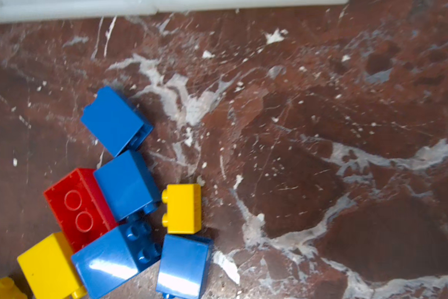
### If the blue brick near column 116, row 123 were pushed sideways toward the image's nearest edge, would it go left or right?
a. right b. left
b

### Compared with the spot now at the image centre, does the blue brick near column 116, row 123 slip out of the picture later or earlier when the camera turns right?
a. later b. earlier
b

